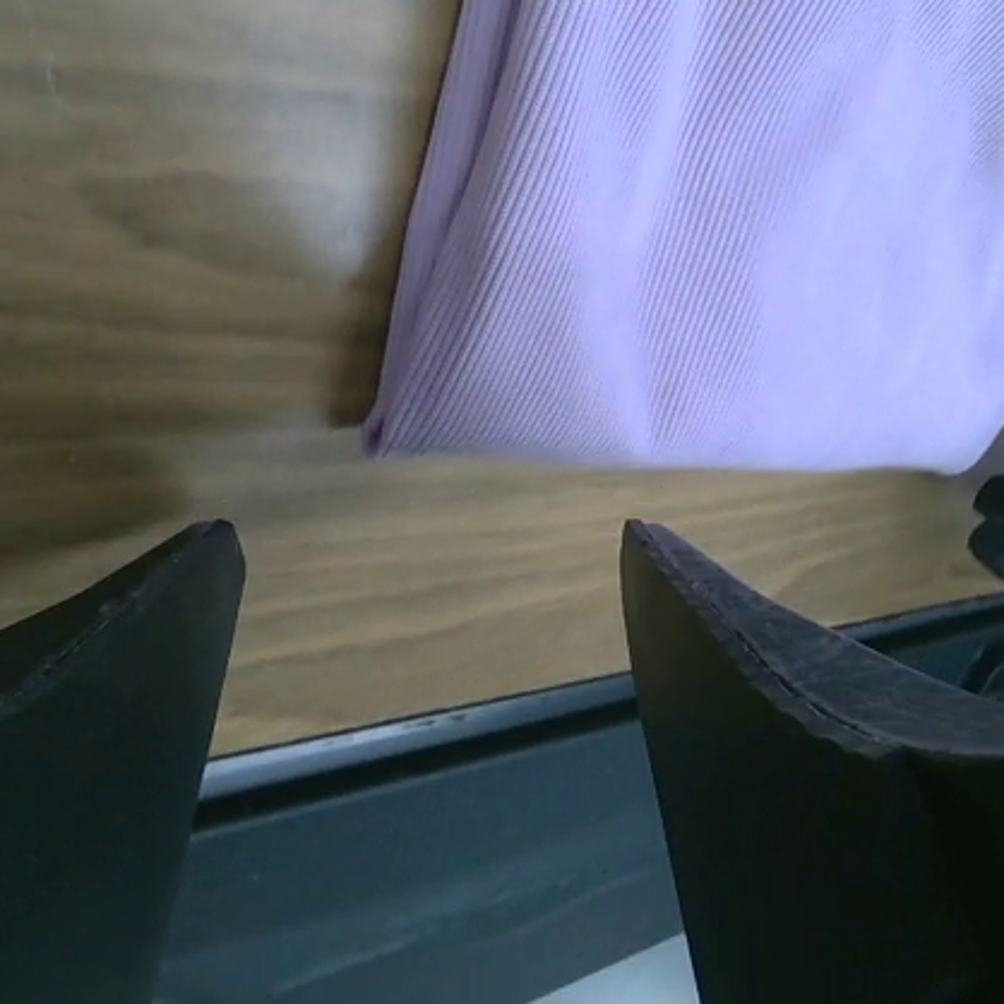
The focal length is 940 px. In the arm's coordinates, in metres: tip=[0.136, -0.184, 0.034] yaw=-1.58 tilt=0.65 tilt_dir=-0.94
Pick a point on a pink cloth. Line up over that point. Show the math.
Pink cloth: at (798, 121)
Spot straight below the gripper: (348, 461)
Offset right in the picture ≈ 0.078 m
Offset up in the picture ≈ 0.055 m
Picture right, in the arm's axes = (cos(yaw), sin(yaw)) = (cos(-1.58), sin(-1.58)) = (-0.009, -1.000)
Picture up, in the arm's axes = (-sin(yaw), cos(yaw)) = (1.000, -0.009)
Move = offset right · picture right + offset up · picture up = 0.078 · (-0.009, -1.000) + 0.055 · (1.000, -0.009) = (0.054, -0.078) m
Goal = tip + move = (0.136, -0.184) + (0.054, -0.078) = (0.190, -0.262) m
Length of the move = √(0.054² + (-0.078)²) = 0.095 m
Lined up before the move (within 0.02 m)? 0.095 ≥ 0.02, so no
